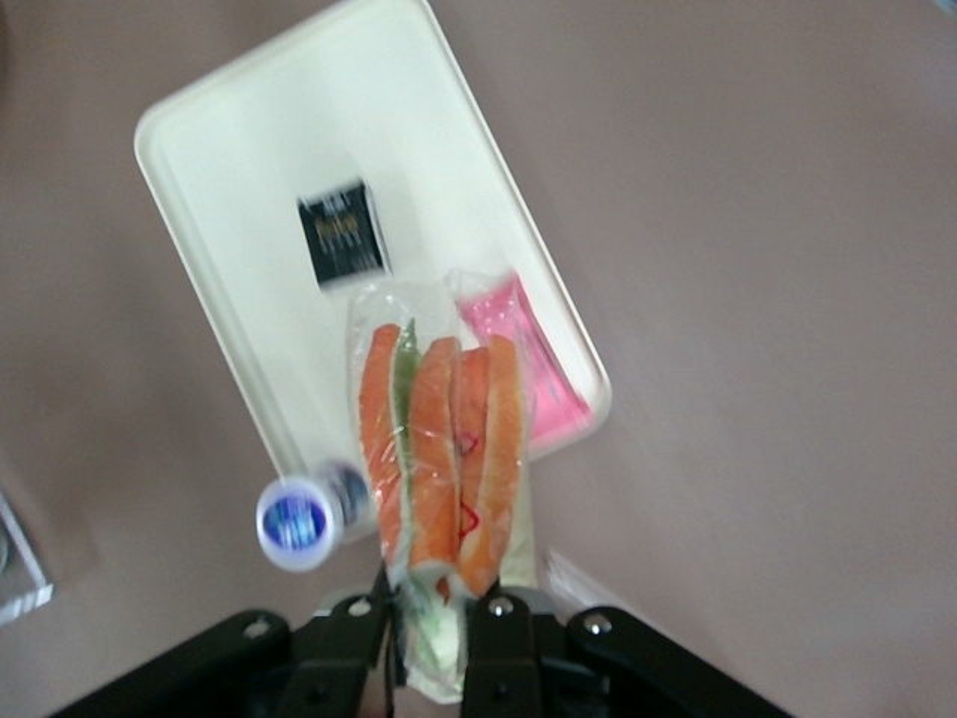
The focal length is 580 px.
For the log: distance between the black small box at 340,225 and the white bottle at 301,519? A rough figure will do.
About 215mm.
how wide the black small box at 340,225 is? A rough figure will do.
About 54mm.
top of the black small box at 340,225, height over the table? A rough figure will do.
About 30mm.
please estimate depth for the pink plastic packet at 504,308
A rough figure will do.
About 415mm.
